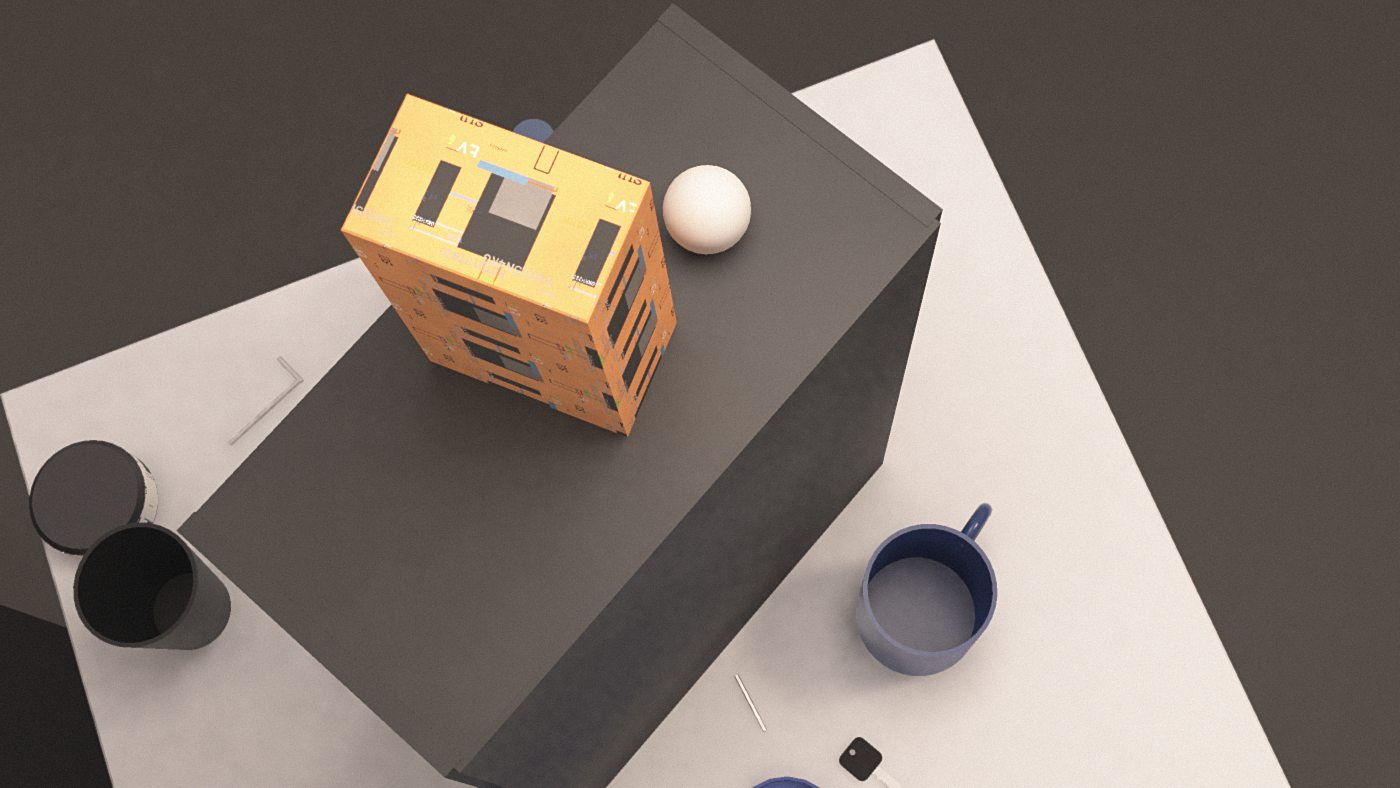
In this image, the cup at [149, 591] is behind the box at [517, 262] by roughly 62 cm.
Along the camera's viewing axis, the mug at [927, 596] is 123 cm out.
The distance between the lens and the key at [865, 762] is 120 cm.
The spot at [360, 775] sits 122 cm from the camera.
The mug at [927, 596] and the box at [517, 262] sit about 68 cm from each other.
